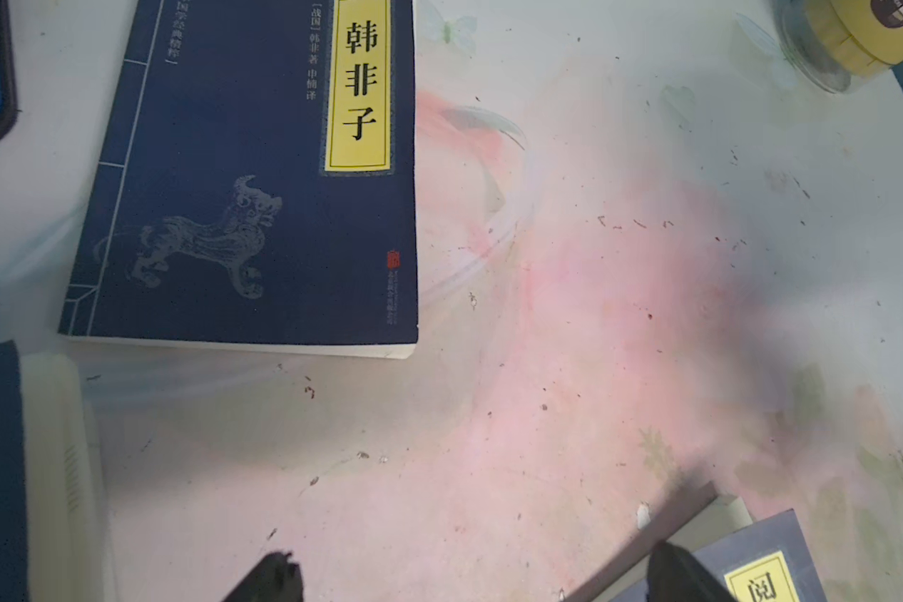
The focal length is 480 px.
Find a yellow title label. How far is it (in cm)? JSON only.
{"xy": [358, 85], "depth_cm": 22.7}
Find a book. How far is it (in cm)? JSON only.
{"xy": [249, 237], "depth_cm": 20.0}
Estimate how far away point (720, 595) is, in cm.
7.6
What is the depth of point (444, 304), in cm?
23.7
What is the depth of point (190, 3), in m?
0.23
